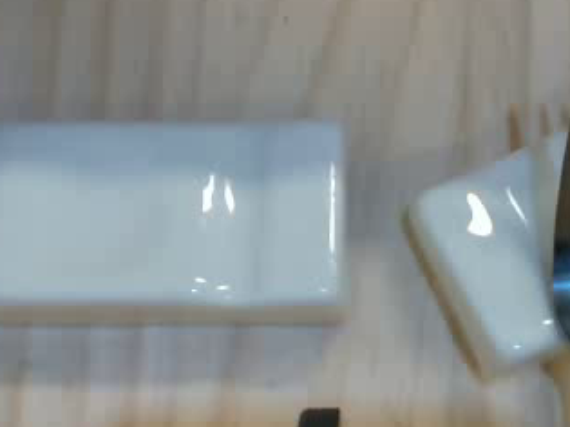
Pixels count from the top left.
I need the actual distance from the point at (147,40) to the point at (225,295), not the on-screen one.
70 mm.
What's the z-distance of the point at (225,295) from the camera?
233 mm.
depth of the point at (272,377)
247 mm.
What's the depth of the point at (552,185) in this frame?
231 mm.
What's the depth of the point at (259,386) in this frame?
247 mm.
